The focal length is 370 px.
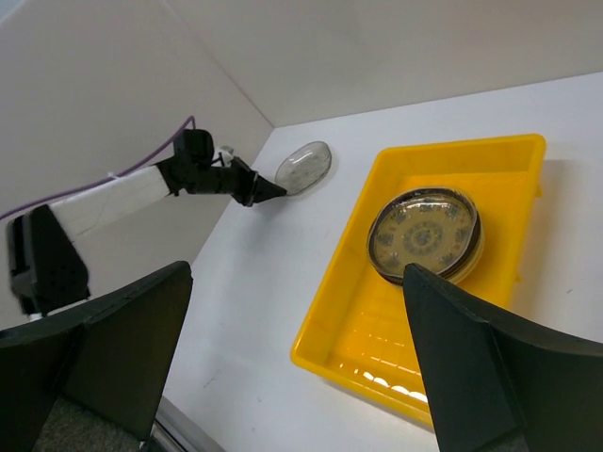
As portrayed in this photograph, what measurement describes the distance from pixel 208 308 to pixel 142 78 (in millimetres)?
509

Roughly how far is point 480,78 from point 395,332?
0.46 m

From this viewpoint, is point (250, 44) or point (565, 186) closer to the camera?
point (565, 186)

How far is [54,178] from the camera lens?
2.250ft

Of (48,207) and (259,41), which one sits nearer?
(48,207)

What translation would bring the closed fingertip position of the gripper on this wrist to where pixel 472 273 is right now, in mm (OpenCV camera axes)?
(214, 45, 322)

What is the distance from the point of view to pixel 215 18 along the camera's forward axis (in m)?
0.78

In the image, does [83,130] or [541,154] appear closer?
[541,154]

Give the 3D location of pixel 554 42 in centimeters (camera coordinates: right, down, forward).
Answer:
(35.7, -26.3, 53.3)

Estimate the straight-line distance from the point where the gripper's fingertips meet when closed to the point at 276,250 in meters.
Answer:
0.59

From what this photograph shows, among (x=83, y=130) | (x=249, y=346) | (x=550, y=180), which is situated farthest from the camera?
(x=83, y=130)

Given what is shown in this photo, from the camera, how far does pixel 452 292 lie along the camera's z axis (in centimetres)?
10.6

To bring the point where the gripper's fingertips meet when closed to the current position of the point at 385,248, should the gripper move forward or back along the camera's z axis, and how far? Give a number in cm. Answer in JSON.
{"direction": "forward", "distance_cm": 37.7}

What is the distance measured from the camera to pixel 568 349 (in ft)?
0.21

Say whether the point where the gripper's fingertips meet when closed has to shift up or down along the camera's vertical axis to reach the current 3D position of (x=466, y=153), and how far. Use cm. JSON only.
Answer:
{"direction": "up", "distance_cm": 11.9}

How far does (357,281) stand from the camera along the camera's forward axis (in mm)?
566

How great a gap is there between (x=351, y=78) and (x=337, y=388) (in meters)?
0.59

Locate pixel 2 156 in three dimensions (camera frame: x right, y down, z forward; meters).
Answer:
(-0.530, -0.115, 0.630)

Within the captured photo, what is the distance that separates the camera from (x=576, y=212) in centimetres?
44.2

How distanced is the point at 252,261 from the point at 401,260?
0.35 m

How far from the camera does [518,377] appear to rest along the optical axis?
0.07 metres

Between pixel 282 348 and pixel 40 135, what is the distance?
0.58m

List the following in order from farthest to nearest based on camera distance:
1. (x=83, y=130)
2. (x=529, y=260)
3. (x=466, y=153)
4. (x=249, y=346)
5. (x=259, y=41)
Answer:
(x=259, y=41) → (x=83, y=130) → (x=249, y=346) → (x=466, y=153) → (x=529, y=260)

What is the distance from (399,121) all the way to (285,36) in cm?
28.5

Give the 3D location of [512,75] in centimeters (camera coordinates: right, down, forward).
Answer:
(33.4, -24.4, 60.5)

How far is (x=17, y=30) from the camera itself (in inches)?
24.99

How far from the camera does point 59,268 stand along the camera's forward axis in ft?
1.51
